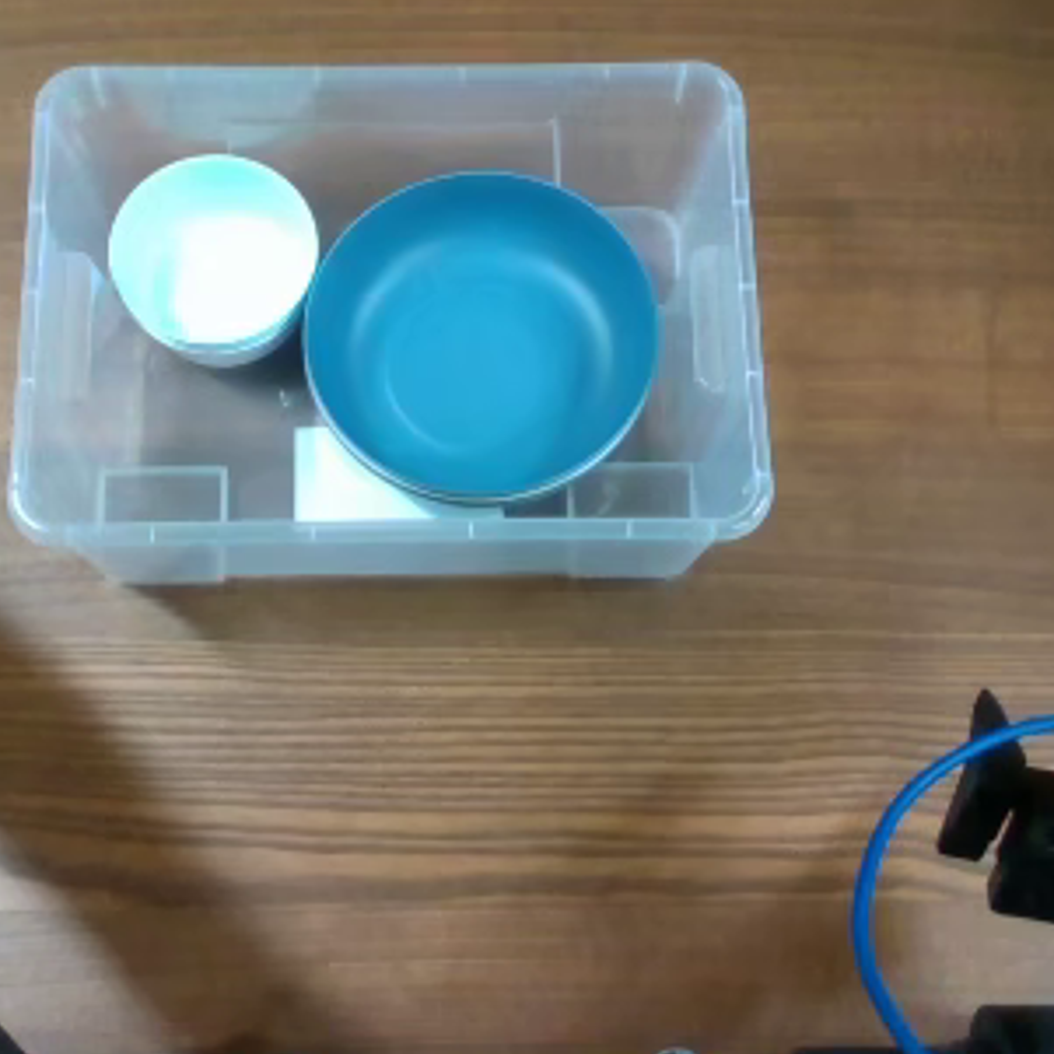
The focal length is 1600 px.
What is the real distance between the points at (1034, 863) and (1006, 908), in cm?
3.2
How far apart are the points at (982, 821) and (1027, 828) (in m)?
0.032
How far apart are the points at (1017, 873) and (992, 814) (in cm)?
2.7
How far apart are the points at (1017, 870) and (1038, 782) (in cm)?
4.0
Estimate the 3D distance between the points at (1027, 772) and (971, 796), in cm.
2.6
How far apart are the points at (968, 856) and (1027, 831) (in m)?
0.058
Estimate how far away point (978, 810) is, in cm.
69.2
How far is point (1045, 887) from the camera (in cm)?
68.6
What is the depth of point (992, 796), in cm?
68.5
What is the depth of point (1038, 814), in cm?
66.1
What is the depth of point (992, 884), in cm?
69.4
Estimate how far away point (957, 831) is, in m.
0.702
